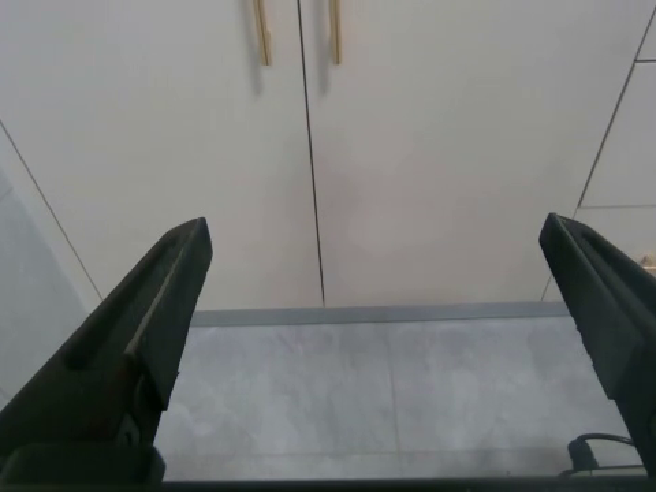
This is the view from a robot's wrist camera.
Question: How distant is the cabinets seen at (458, 151) from the surface at (550, 468)? Roughly is fine. Use a full sentence.
Answer: The distance separating the surface at (550, 468) and the cabinets seen at (458, 151) is roughly 56cm.

Question: What's the distance from my viewpoint to the surface at (550, 468)? Roughly is fine. Use a full sentence.
Answer: The surface at (550, 468) has a depth from the camera of 72cm.

Question: What depth would a depth sensor at the camera report for the cabinets seen at (458, 151)? Roughly is fine. Use a full sentence.
Answer: Looking through the camera, the cabinets seen at (458, 151) are about 62cm away.

Question: Is the surface at (427, 297) or the surface at (110, 152) the nearer one? Use a full sentence.
Answer: Comparing the surface at (427, 297) with the surface at (110, 152), the nearer to the camera is the surface at (110, 152).

Question: Range to the surface at (388, 446)? Roughly is fine. Use a full sentence.
Answer: The range from the camera to the surface at (388, 446) is 77cm.

Question: For this image, determine the depth of the surface at (421, 201). Roughly is fine. Use a full sentence.
Answer: Seen from the camera, the surface at (421, 201) lies at a depth of 68cm.

Question: If I'm looking through this camera, how far away is the surface at (443, 380)? Roughly is fine. Use a full sentence.
Answer: The scene depth at the surface at (443, 380) is 85cm.

